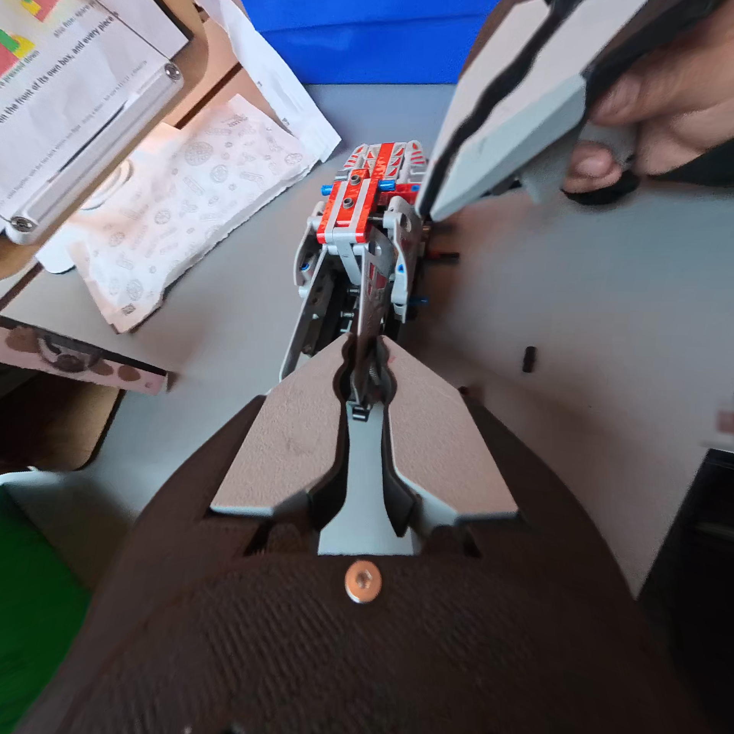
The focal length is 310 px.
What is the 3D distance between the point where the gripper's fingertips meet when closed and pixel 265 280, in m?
0.160

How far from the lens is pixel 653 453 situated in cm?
16.3

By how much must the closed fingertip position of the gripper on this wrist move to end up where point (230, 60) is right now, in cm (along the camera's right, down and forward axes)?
(-18.7, -40.6, 27.1)

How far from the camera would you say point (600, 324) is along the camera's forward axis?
192 millimetres

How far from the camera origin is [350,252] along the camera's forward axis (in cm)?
15.1

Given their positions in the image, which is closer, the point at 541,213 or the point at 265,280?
the point at 541,213

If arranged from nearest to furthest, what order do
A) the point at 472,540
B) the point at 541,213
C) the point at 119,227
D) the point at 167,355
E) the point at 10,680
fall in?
the point at 472,540
the point at 10,680
the point at 541,213
the point at 167,355
the point at 119,227

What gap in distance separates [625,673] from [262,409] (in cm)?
8.6

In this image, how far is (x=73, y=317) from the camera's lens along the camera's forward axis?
0.312 meters

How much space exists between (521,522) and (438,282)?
0.634 feet

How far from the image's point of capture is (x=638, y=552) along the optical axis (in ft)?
0.495

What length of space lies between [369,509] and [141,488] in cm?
17.3

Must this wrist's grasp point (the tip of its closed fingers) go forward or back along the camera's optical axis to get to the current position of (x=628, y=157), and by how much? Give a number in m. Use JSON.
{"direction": "forward", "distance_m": 0.026}

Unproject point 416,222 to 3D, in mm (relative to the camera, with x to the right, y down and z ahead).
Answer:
(26, -76, 162)

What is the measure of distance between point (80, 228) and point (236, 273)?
0.643 feet

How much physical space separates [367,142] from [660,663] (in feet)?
1.215

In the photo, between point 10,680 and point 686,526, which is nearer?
point 10,680

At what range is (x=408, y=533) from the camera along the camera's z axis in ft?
0.581

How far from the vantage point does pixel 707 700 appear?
0.508ft

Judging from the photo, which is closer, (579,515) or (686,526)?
(579,515)

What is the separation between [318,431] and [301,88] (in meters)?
0.408

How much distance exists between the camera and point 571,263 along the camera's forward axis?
8.28 inches

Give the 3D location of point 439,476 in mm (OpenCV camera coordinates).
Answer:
(17, 25, 71)

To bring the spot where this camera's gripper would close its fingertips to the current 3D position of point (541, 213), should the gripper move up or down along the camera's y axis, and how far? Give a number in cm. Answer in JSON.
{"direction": "up", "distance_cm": 9.9}

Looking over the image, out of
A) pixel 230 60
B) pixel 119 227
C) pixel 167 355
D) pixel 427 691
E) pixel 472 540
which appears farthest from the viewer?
pixel 230 60

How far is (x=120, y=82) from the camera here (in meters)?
0.273

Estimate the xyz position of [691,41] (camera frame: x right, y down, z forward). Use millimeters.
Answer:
(128, -129, 122)
